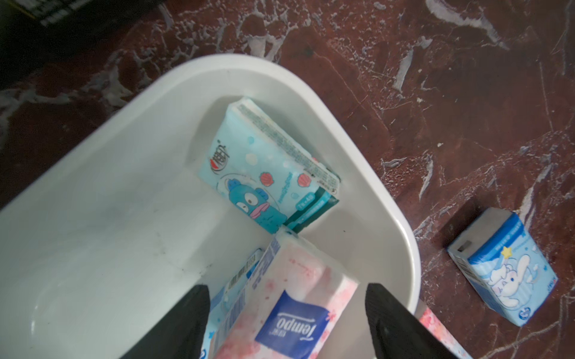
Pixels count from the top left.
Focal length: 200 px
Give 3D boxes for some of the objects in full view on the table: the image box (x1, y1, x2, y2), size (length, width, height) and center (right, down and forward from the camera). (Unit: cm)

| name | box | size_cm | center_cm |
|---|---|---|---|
| blue white tissue pack | [199, 98, 340, 234] | [6.9, 5.0, 5.4] | [-1.4, -0.2, 12.9] |

